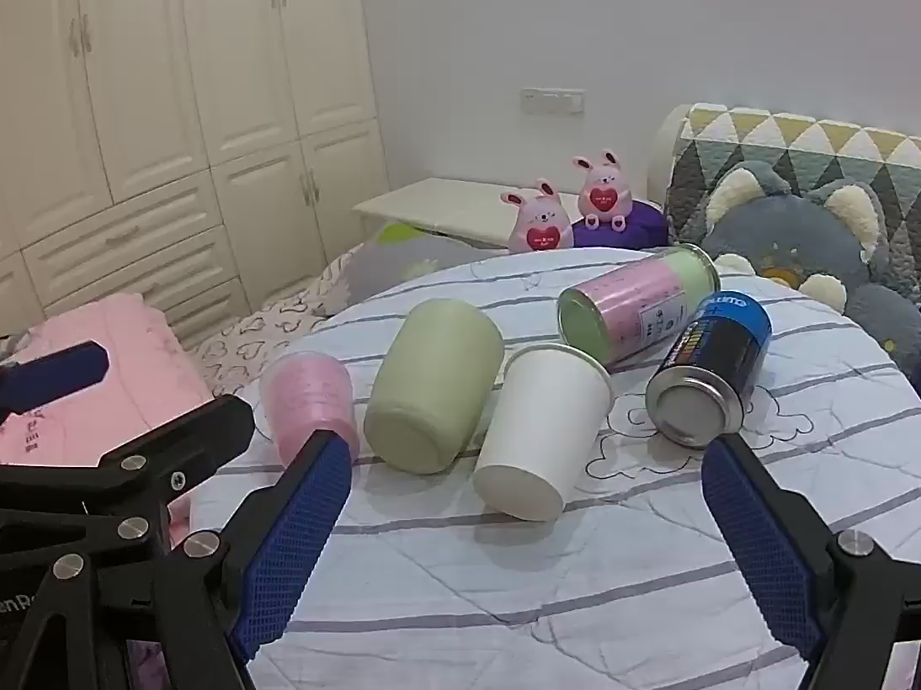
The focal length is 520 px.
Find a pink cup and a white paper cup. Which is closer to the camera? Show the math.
Pink cup: pixel (305, 388), depth ≈ 31.0 cm
White paper cup: pixel (553, 407), depth ≈ 28.0 cm
Compare the depths: 28.0 < 31.0
Answer: white paper cup
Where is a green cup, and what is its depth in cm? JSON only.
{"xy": [436, 377], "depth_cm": 30.7}
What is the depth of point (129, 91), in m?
1.257
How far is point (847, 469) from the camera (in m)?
0.266
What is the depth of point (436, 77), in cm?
173.7
